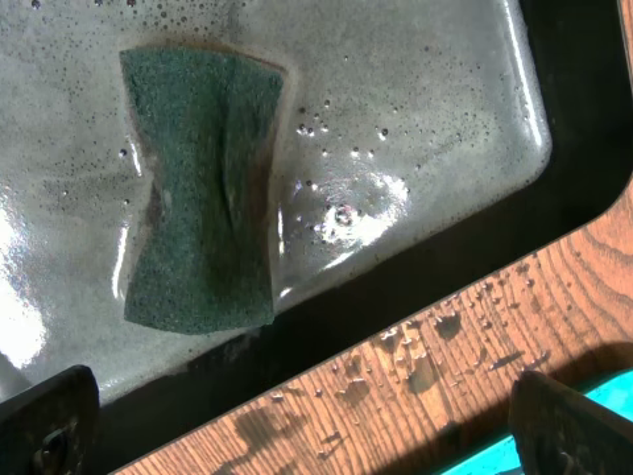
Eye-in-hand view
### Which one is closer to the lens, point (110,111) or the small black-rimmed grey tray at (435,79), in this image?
It looks like point (110,111) is nearer.

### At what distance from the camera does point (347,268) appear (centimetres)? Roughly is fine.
Its depth is about 18 centimetres.

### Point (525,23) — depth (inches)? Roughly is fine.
7 inches.

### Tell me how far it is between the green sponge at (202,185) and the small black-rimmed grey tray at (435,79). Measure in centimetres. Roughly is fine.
It comes to 10 centimetres.

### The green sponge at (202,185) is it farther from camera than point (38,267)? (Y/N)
N

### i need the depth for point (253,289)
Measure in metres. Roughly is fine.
0.15 metres, roughly.

